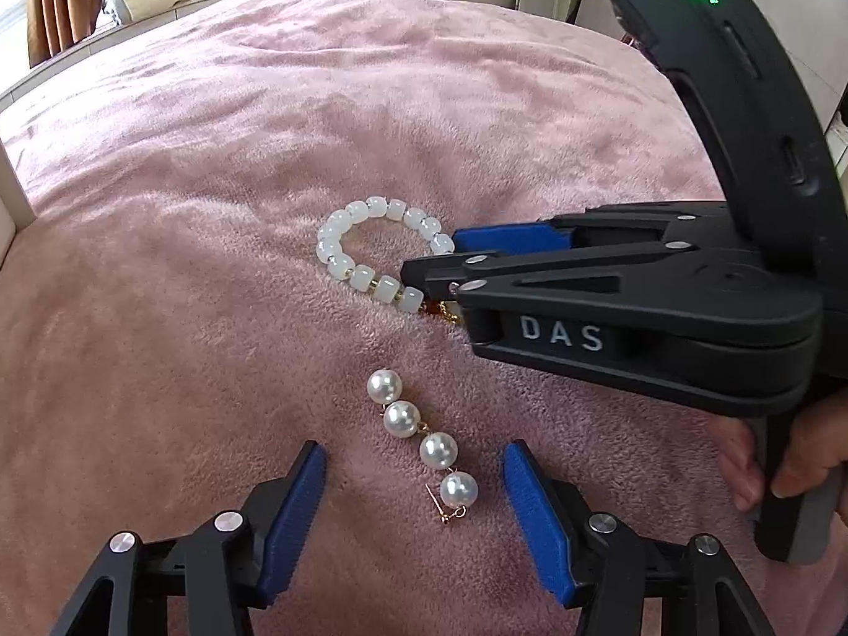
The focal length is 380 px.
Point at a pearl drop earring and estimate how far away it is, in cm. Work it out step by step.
Location: (401, 418)
Endpoints: (380, 370), (466, 510)
Apparent span = √((466 − 380)² + (510 − 370)²) = 164 px
True span ≈ 5.0 cm
Distance from the camera = focal length × true span / apparent span = 380 × 5.0 / 164 = 11.6 cm
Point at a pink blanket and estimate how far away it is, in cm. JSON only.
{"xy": [167, 334], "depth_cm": 11.8}
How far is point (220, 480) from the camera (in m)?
0.097
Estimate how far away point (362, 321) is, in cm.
13.2
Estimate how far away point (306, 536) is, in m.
0.085
